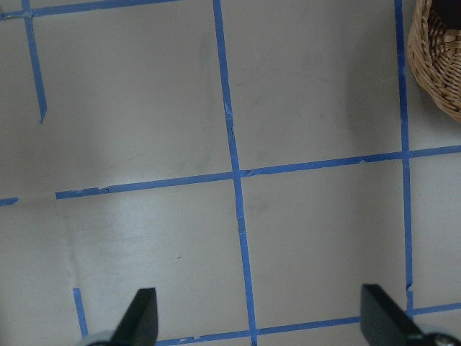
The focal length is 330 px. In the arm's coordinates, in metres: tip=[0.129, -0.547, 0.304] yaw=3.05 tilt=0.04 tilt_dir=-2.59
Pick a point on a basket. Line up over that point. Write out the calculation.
Basket: at (434, 37)
Where the gripper would land: (235, 198)
Error right in the picture: about 0.259 m
Error up in the picture: about 0.207 m
Picture right, in the arm's axes = (cos(yaw), sin(yaw)) = (cos(3.05), sin(3.05)) = (-0.996, 0.091)
Picture up, in the arm's axes = (-sin(yaw), cos(yaw)) = (-0.091, -0.996)
Move = error right * picture right + error up * picture up = 0.259 * (-0.996, 0.091) + 0.207 * (-0.091, -0.996) = (-0.277, -0.183) m
New position = tip + move = (0.129, -0.547) + (-0.277, -0.183) = (-0.148, -0.730) m
Length of the move = sqrt((-0.277)^2 + (-0.183)^2) = 0.332 m
Lined up to begin with (within 0.02 m)? 0.332 >= 0.02, so no
